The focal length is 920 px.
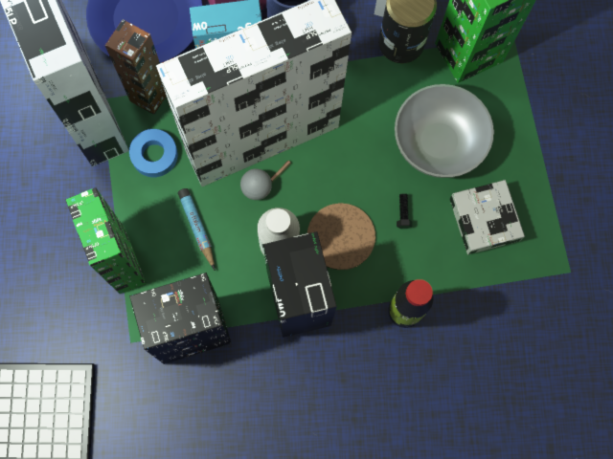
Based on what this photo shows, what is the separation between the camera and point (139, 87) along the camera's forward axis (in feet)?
3.968

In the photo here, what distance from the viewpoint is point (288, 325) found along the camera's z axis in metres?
1.127

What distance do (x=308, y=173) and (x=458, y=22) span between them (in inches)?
11.14

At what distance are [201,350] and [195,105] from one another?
352 millimetres

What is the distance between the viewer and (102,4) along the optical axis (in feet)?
4.345

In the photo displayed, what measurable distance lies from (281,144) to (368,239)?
175 mm

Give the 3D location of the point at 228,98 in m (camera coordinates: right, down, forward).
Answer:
(-0.087, -0.146, 1.025)

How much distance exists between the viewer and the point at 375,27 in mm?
1335

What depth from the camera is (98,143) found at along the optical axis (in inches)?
47.73

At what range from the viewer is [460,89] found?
49.73 inches

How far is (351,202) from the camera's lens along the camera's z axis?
1.269 meters

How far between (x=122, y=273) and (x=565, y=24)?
0.726m

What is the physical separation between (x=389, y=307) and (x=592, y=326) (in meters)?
0.271

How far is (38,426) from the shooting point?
3.858 ft

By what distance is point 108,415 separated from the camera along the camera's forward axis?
47.02 inches

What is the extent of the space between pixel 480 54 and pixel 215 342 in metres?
0.519

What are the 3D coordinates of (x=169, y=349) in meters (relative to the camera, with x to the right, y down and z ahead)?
(-0.166, 0.145, 1.103)

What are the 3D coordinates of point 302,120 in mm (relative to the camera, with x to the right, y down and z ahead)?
(-6, -143, 1199)
